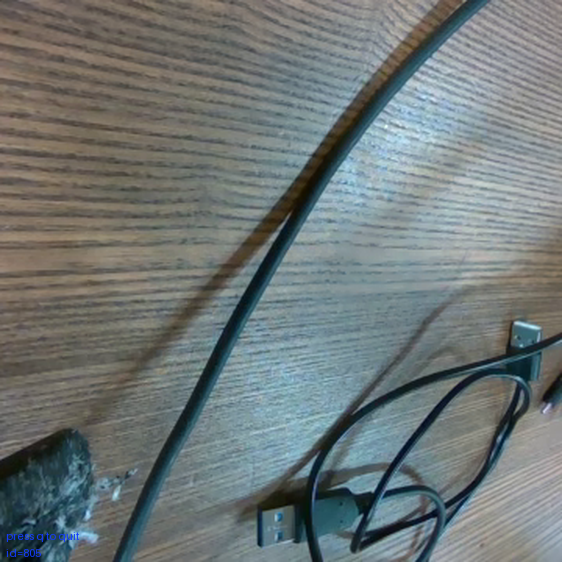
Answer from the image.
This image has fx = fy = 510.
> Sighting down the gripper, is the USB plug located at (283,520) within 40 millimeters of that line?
Nope.
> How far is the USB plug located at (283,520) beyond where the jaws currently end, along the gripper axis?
Approximately 54 millimeters.
